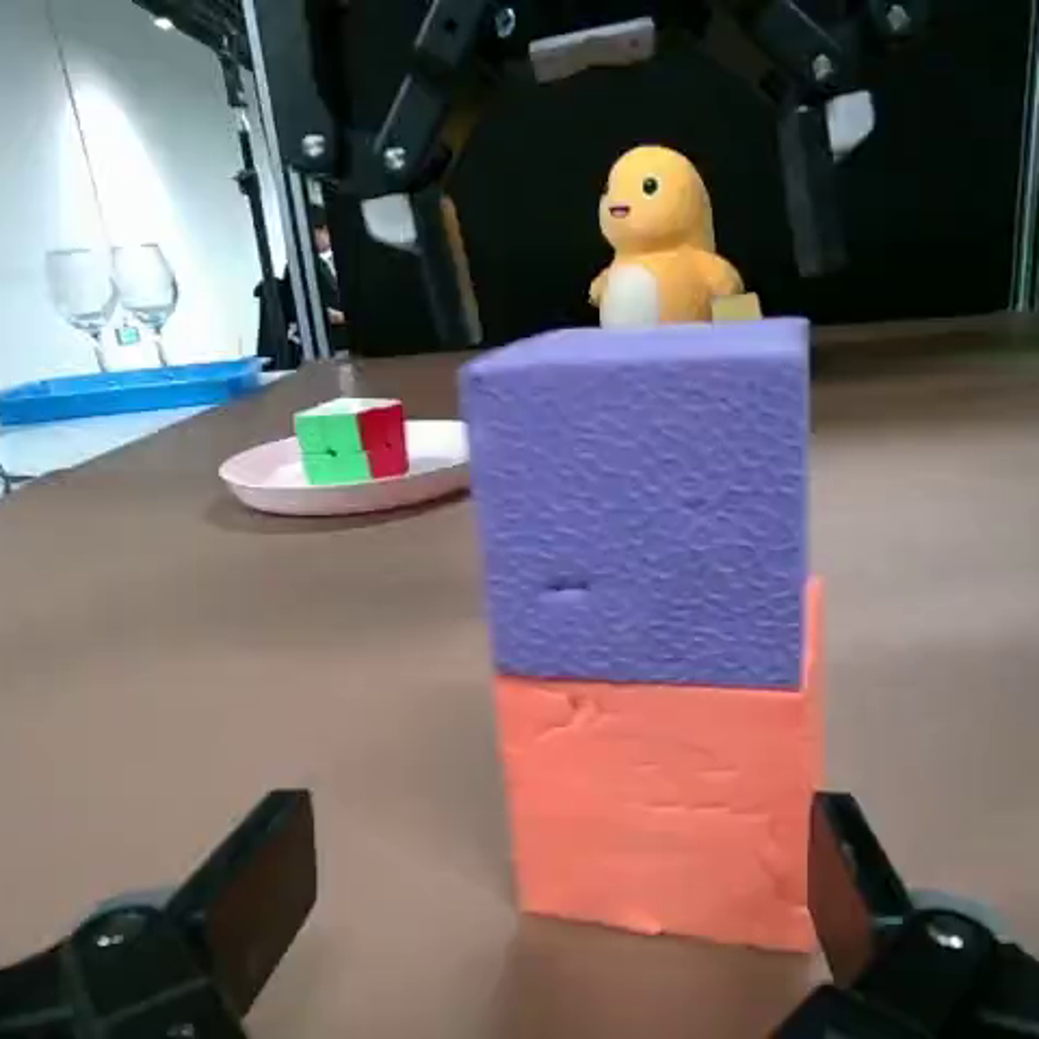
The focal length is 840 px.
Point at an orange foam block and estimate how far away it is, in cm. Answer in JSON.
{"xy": [663, 801], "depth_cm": 16.9}
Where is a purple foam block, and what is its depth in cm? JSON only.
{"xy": [643, 501], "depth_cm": 14.7}
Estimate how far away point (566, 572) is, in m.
0.156
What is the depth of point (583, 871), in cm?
17.9
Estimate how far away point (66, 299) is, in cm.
112.3
